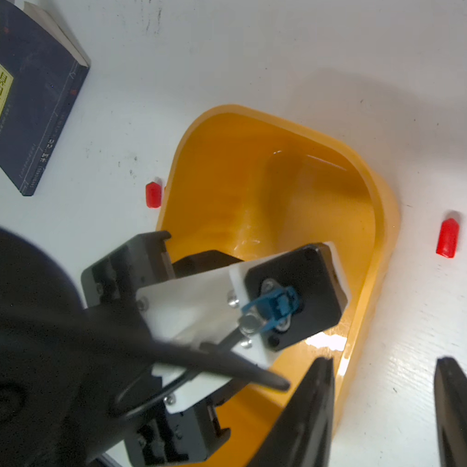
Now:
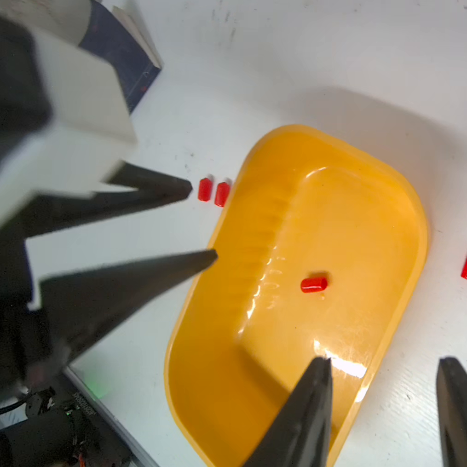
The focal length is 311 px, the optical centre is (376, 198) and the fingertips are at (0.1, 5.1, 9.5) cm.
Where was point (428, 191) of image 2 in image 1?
[393, 163]
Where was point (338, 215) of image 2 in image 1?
[296, 203]
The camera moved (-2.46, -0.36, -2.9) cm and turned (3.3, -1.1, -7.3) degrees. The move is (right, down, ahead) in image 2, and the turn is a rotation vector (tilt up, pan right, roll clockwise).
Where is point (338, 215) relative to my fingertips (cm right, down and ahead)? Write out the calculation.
In image 1: (296, 203)
Lens distortion: small
Corrected for the turn = (296, 203) rotated by (-3.3, 1.1, 7.3) degrees = (301, 211)
Disparity in x = 301 - 338 = -37 px
Pixels from centre = 301 - 376 = -75 px
Depth = (focal length · move right - pixels from centre · move ahead) / disparity = (311 · (-2.46) - (-75) · (-2.9)) / (-37) = (-765.06 - 217.5) / (-37) = -982.56 / (-37) = 26.6 cm
Right of the camera ≈ -3.3 cm
Down from the camera ≈ 1.3 cm
From the fingertips = (right, down, depth) - fingertips = (-3.3, 1.3, 26.6) - (0.1, 5.1, 9.5) = (-3.4, -3.8, 17.1) cm
If I closed now, would that point be between the fingertips? no
